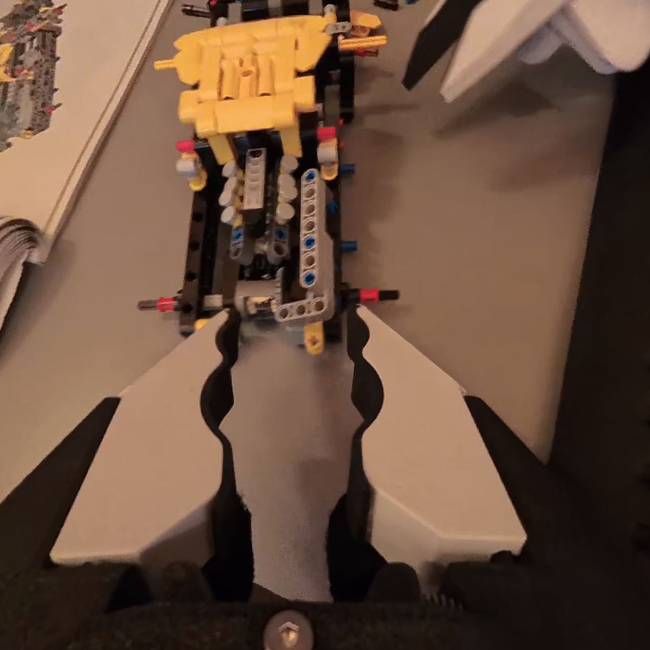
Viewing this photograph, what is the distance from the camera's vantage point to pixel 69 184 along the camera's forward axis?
0.794ft

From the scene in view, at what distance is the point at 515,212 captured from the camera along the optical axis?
221 millimetres

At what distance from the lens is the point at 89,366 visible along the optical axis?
0.20 meters

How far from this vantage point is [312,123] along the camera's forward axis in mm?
187

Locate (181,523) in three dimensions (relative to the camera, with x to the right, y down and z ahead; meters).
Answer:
(-0.023, 0.032, 0.063)

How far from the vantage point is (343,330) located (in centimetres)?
19.9

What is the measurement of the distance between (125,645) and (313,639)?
2.2cm

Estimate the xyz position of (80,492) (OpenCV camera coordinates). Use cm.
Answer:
(-4.2, 2.9, 6.7)

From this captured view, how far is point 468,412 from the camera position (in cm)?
9.0

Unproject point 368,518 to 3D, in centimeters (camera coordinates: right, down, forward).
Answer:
(0.7, 3.4, 7.1)

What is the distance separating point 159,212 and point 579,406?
0.747 feet

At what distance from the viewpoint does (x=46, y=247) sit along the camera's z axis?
22.7cm

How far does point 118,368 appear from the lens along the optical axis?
0.20 meters

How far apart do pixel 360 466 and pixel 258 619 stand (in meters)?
0.03

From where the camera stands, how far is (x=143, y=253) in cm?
22.5
